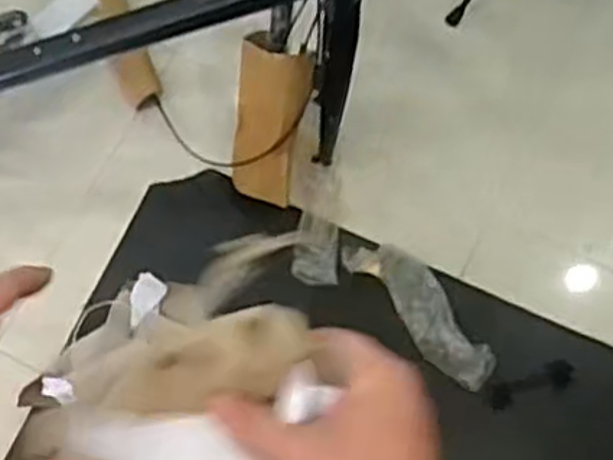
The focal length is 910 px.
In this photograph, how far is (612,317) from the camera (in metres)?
1.558

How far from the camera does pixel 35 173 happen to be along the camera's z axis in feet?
4.948

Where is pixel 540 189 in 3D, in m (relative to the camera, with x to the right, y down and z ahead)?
(0.395, -0.067, 1.652)

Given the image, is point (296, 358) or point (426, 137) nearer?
point (296, 358)

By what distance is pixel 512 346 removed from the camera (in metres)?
1.542

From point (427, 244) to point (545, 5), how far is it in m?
0.582

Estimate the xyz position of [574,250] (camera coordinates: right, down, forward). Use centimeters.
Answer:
(44.0, 3.7, 160.4)

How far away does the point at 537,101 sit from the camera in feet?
5.754

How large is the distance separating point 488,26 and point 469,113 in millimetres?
188

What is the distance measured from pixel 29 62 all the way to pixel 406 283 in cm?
65.9

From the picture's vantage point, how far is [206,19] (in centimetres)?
120.6

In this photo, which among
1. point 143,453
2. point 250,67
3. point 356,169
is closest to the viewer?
point 143,453

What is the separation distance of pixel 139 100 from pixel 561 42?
0.809 metres

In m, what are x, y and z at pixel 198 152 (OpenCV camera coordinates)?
(-0.200, -0.143, 1.662)

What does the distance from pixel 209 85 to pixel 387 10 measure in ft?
1.396

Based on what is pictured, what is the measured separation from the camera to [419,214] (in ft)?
5.143

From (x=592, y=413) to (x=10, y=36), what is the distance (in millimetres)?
1081

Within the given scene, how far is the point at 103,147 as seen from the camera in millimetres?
1536

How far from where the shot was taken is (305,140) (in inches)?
59.89

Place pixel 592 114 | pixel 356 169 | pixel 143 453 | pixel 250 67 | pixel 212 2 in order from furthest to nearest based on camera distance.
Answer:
1. pixel 592 114
2. pixel 356 169
3. pixel 250 67
4. pixel 212 2
5. pixel 143 453

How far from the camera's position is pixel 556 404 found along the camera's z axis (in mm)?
1514

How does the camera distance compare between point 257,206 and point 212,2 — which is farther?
point 257,206

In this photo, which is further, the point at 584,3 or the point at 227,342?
the point at 584,3
